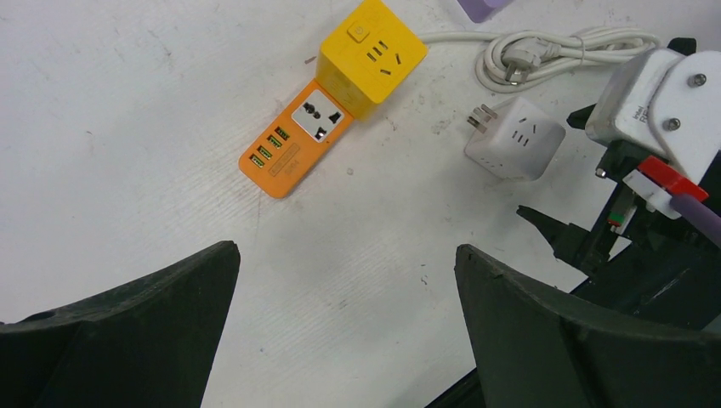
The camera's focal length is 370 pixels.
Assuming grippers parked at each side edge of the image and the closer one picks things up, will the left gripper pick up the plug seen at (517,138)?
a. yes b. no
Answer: b.
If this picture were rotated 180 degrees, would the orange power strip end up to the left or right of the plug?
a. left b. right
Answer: b.
